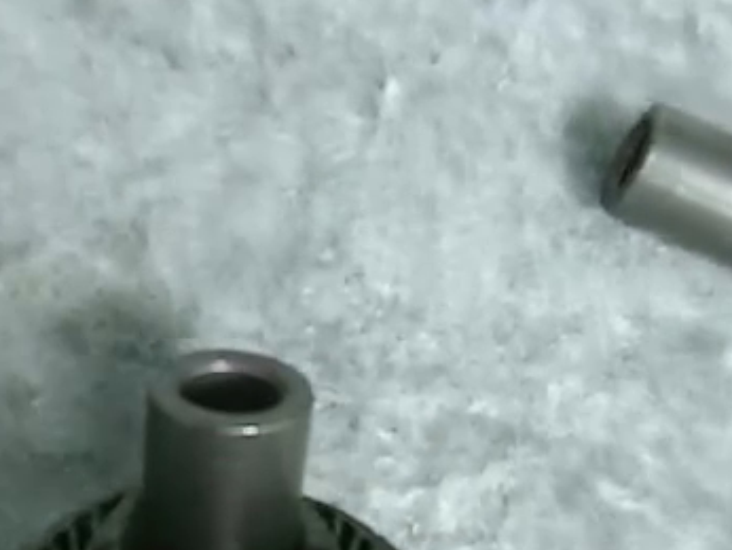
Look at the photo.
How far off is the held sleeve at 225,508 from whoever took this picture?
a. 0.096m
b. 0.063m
a
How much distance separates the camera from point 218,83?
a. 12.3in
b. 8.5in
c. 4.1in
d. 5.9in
d
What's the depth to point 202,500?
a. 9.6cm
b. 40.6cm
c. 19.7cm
a
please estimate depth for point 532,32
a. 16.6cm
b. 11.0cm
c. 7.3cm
a
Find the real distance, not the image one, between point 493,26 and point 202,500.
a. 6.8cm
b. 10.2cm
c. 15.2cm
b
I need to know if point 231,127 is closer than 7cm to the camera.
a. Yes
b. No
b
